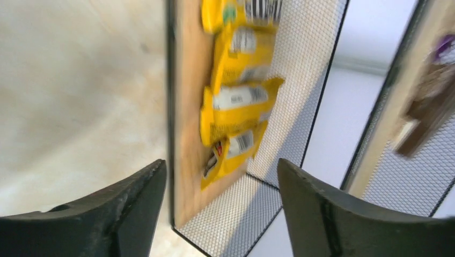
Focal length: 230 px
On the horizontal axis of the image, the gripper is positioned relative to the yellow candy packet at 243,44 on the left.
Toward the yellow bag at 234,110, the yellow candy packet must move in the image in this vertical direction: down.
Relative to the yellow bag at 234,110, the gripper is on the left.
